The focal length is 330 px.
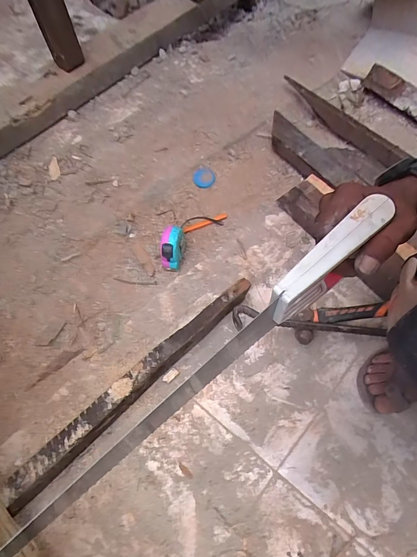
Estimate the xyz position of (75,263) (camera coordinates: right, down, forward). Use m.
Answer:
(-0.295, -0.025, 0.756)

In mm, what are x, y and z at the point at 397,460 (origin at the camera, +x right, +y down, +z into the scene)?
(326, 313, 509)

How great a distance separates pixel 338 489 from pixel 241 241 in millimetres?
523

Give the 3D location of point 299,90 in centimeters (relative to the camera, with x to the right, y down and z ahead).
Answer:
(24.6, -49.0, 94.0)

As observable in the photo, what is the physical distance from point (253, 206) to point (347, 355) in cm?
40.5

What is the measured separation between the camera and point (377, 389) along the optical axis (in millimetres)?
550

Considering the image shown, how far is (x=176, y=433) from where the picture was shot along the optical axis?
0.553 metres

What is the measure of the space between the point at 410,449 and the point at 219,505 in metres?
0.344

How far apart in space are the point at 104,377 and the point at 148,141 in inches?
24.63

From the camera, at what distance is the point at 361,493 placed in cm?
48.6

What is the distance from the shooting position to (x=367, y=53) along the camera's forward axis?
0.990 metres

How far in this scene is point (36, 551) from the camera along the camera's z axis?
1.503 feet

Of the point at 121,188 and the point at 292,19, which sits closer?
the point at 121,188

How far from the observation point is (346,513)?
47.2 centimetres

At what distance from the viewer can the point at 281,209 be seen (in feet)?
2.614

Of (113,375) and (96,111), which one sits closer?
(113,375)

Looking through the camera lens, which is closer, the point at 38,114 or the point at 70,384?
the point at 70,384

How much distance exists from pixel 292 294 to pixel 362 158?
67.4 centimetres

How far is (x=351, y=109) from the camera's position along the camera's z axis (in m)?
0.953

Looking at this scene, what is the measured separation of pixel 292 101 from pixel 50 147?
0.657 metres

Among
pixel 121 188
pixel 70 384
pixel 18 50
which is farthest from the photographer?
pixel 18 50

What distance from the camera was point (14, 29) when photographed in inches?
47.93

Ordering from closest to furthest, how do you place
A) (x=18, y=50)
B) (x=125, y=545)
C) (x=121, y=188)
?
(x=125, y=545) → (x=121, y=188) → (x=18, y=50)
